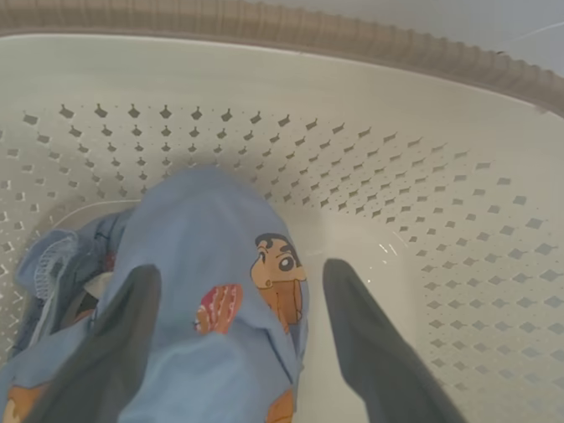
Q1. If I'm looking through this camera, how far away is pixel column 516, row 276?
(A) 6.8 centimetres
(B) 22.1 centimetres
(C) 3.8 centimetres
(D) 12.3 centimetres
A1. (B) 22.1 centimetres

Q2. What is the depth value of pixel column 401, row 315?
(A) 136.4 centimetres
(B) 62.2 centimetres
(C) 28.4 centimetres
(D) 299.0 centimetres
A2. (C) 28.4 centimetres

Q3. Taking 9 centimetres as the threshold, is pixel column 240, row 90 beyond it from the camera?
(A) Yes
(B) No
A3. (A) Yes

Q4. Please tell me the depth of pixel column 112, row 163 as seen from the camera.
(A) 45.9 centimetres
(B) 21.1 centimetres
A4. (B) 21.1 centimetres

